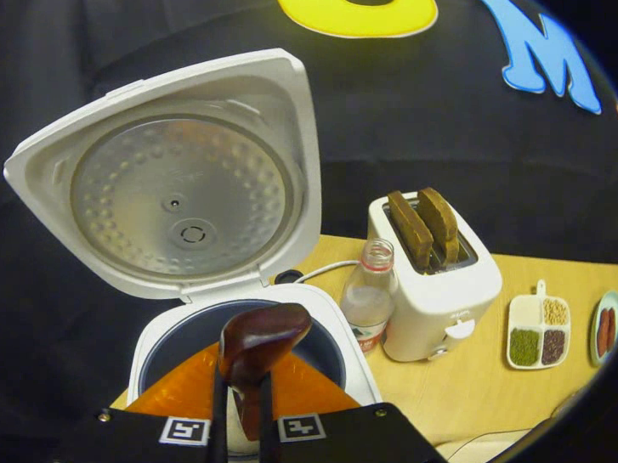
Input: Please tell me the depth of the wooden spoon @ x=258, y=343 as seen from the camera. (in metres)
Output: 0.083 metres
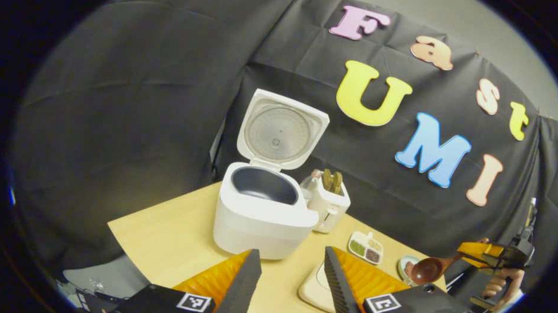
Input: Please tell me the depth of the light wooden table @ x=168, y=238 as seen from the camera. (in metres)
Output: 0.413 metres
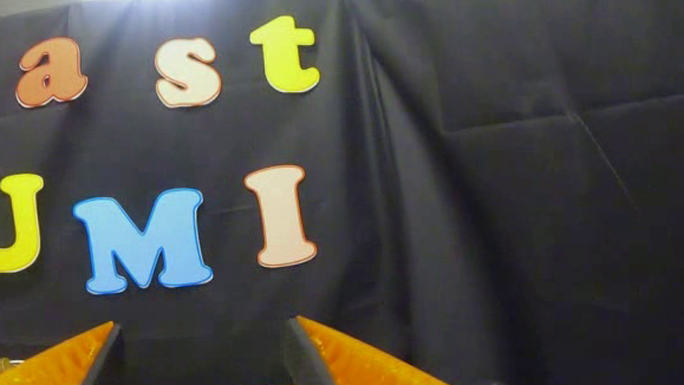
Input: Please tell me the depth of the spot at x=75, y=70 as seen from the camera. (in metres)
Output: 0.815 metres
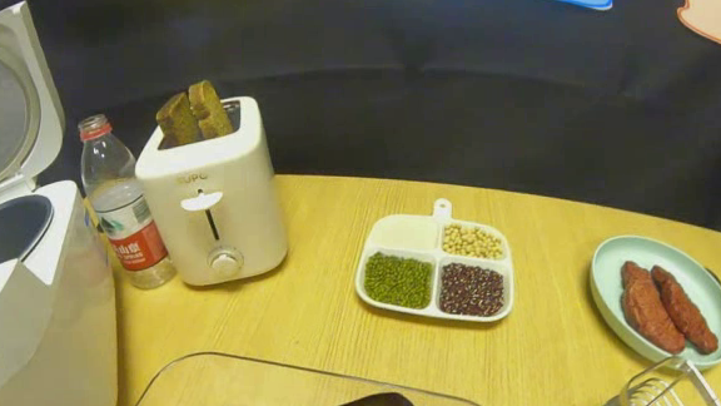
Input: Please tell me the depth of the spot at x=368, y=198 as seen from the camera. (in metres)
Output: 0.545 metres
